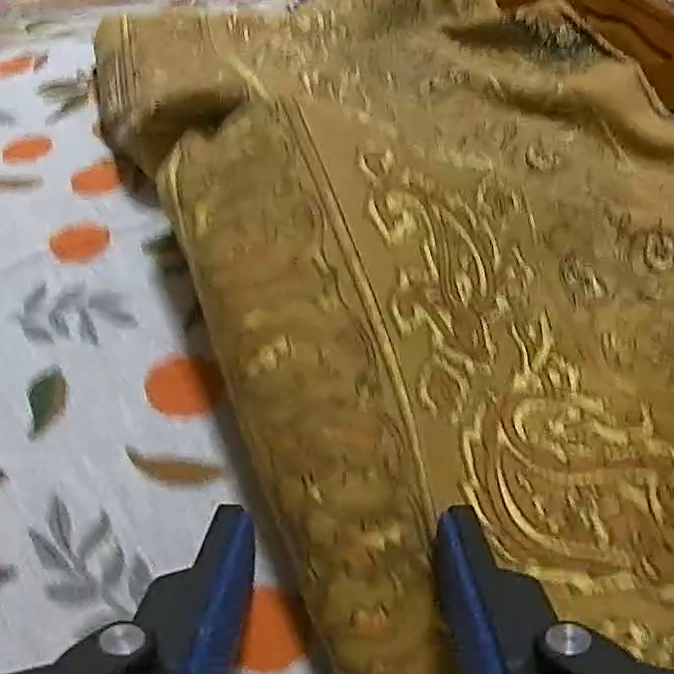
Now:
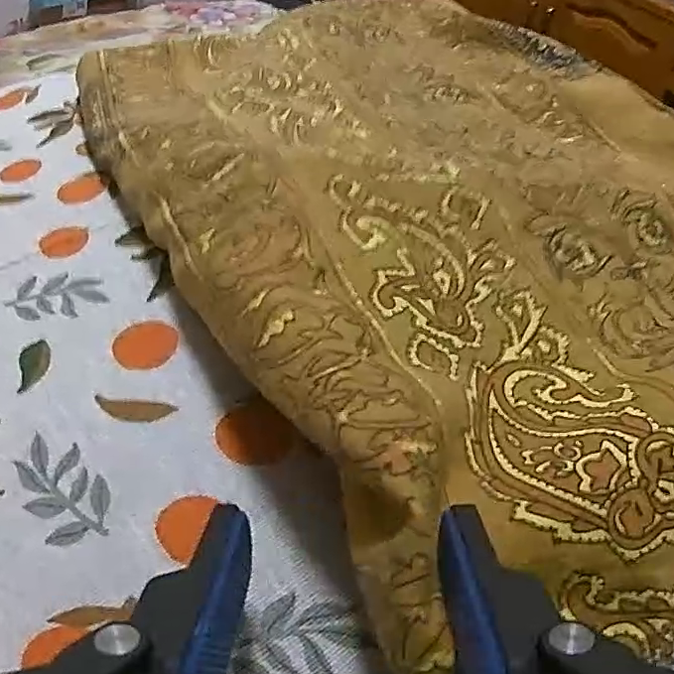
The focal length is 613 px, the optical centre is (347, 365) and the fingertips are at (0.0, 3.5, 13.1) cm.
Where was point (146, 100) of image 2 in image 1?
[169, 76]
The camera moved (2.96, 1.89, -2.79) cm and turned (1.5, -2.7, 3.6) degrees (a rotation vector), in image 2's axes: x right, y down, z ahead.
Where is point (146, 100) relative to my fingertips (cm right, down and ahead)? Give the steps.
Same point in image 1: (169, 76)
Lens distortion: too large to triangulate
Depth by eye ≈ 26.2 cm
Right of the camera ≈ -9.6 cm
Down from the camera ≈ -12.7 cm
Offset = (right, down, depth) - fingertips = (-9.6, -12.7, 26.2) - (0.0, 3.5, 13.1) = (-9.6, -16.2, 13.1) cm
If I closed now, would that point be between the fingertips? no
